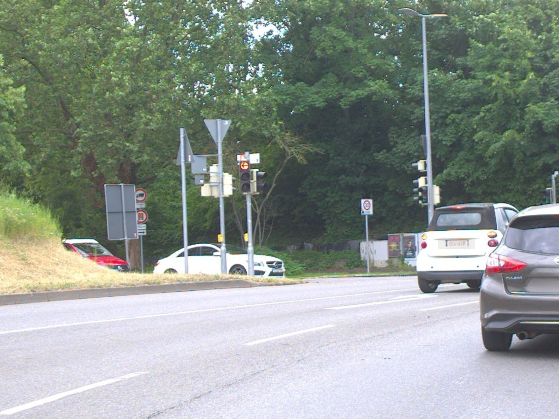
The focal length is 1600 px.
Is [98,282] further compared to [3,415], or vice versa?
[98,282]

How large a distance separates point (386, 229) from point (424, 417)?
191 ft

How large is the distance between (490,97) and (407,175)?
29.4ft

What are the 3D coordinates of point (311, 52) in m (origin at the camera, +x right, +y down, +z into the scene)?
(1.37, -6.75, 69.30)

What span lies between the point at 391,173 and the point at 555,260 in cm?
5538

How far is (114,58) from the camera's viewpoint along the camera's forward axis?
63036 mm

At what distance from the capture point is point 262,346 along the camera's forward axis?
17.2m

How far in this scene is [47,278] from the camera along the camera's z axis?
31.7m

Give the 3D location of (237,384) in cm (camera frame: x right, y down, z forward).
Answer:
(-36, 149, 1371)

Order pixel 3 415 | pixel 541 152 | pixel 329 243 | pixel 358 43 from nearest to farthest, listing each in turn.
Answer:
pixel 3 415 < pixel 541 152 < pixel 358 43 < pixel 329 243

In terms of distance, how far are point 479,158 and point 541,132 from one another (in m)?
3.28

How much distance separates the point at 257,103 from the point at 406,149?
12.6 metres

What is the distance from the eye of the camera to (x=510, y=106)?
6065 cm

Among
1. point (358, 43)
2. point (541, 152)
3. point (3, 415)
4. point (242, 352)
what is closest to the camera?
point (3, 415)

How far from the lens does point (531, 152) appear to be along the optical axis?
6001cm

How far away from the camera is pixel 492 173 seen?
62.3 metres

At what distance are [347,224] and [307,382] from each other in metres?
56.1

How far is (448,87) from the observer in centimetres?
6205

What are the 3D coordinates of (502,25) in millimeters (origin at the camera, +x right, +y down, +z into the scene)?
(8699, -7110, 62515)

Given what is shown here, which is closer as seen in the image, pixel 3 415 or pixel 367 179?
pixel 3 415

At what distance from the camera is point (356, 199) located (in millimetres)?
69375

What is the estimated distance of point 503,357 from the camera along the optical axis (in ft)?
52.2

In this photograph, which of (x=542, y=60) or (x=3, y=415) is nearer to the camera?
(x=3, y=415)
